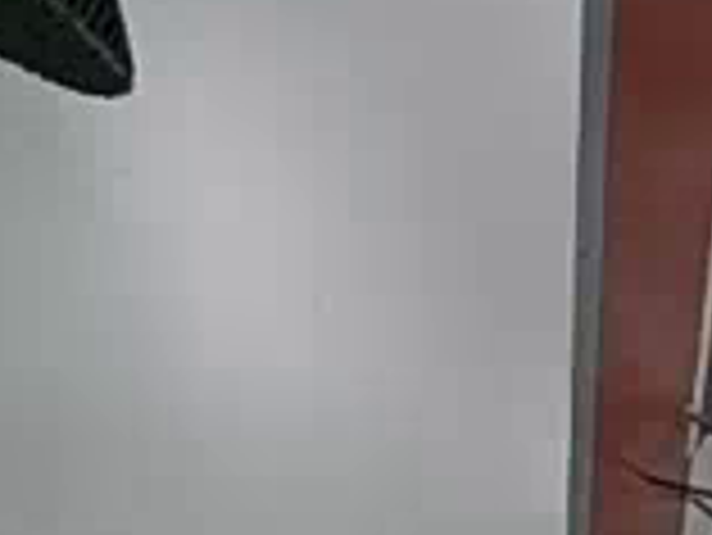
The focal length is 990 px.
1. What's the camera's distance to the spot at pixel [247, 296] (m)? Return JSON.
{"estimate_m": 0.372}
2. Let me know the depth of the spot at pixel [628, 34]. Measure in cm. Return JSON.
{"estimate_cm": 244.4}
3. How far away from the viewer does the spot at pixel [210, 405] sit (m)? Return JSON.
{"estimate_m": 0.371}
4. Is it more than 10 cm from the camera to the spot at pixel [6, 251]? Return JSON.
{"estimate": true}
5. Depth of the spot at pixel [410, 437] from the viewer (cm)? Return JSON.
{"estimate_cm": 48.6}
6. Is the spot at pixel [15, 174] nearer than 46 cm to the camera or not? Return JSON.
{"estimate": true}
